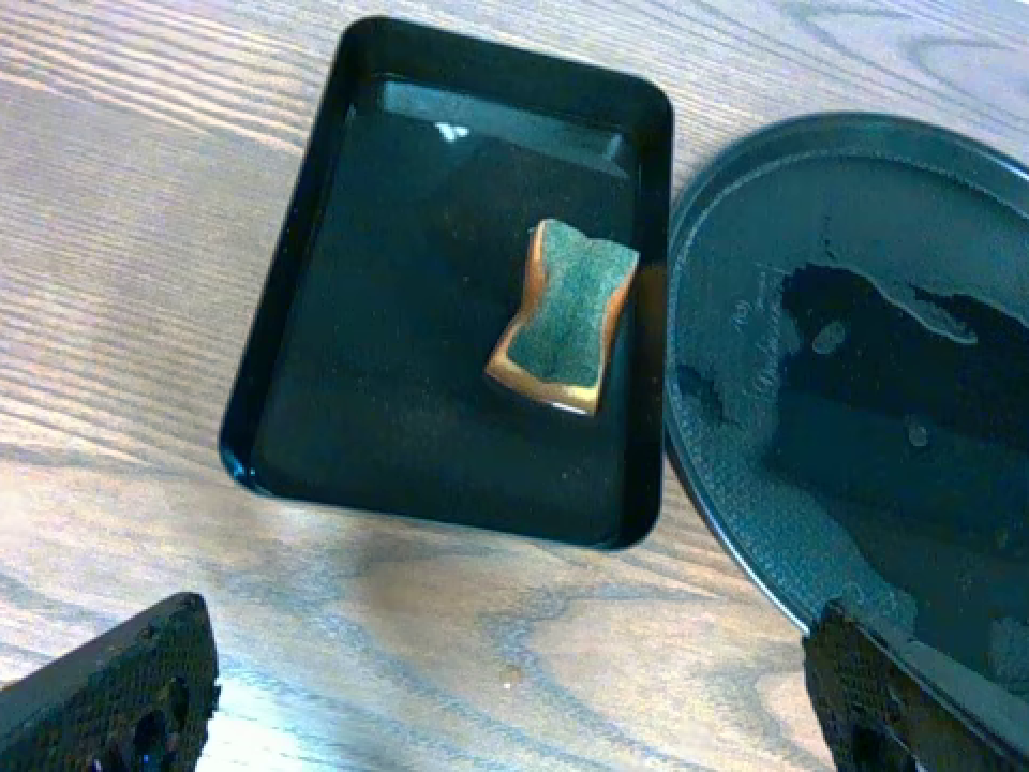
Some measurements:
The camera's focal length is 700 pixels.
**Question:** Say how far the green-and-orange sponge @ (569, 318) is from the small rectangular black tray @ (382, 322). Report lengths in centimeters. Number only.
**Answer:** 9.3

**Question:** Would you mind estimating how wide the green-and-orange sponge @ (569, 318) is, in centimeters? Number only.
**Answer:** 5.0

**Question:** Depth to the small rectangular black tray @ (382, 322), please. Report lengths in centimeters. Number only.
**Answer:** 34.8

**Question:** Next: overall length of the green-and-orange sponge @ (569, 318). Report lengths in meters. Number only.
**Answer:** 0.088

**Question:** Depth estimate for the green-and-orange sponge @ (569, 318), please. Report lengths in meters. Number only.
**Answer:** 0.332

